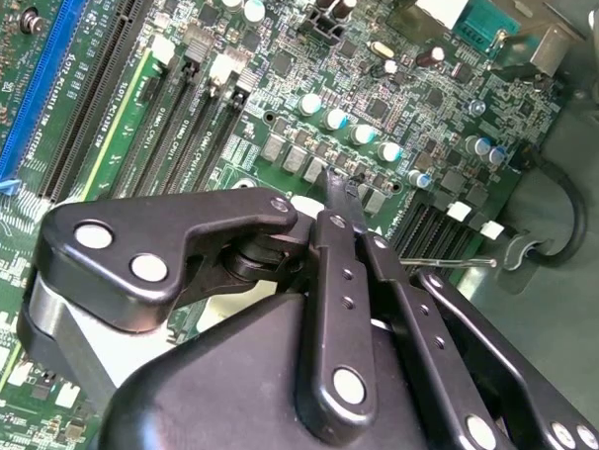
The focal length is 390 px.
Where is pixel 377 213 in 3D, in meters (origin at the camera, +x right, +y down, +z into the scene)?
(0.035, -0.005, 0.179)

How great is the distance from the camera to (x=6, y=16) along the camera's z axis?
0.371ft

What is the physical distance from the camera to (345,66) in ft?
0.537

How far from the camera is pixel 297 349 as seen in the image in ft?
0.239

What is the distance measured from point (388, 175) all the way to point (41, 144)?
145mm

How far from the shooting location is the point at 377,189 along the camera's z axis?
0.584ft

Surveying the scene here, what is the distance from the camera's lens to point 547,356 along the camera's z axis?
15.1 centimetres

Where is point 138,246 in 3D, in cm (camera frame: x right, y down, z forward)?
(-2.9, 0.4, 7.1)

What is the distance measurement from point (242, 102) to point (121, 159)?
5.4 centimetres

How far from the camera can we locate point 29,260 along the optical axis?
0.162 metres

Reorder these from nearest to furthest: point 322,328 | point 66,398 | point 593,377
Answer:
point 322,328
point 593,377
point 66,398

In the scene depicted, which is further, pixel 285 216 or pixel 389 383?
pixel 285 216

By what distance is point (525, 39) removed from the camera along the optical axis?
0.160m

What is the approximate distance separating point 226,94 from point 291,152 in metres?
0.035

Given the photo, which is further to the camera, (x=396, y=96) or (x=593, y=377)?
(x=396, y=96)

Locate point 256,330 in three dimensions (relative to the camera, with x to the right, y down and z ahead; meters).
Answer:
(-0.008, 0.019, 0.072)

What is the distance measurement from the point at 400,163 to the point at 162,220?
126mm

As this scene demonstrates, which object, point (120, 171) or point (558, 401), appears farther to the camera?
point (120, 171)

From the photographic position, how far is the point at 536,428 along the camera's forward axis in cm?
8.0

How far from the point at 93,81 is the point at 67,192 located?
45 mm

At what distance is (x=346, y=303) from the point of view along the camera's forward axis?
85mm

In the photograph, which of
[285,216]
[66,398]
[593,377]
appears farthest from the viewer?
[66,398]

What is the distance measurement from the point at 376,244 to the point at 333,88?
7.7 cm
